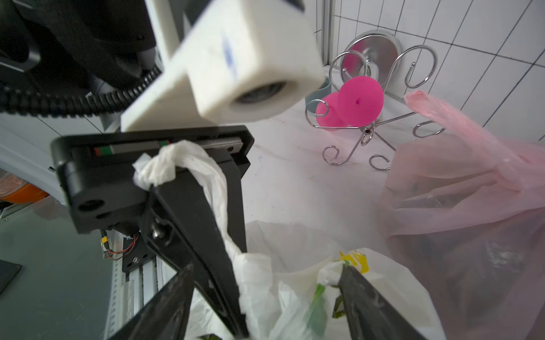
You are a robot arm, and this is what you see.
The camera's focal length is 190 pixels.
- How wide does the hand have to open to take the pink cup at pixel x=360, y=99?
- ~7.5 centimeters
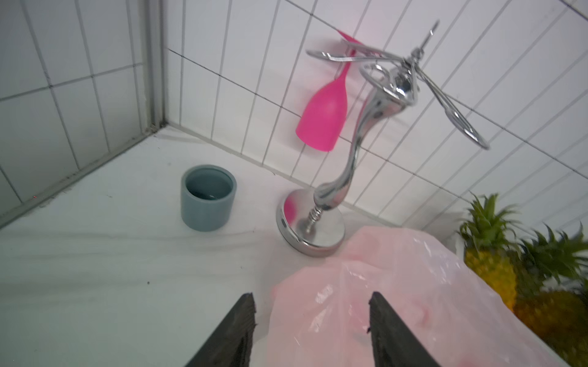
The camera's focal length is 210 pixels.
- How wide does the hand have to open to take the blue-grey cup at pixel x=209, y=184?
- ~7.2 centimeters
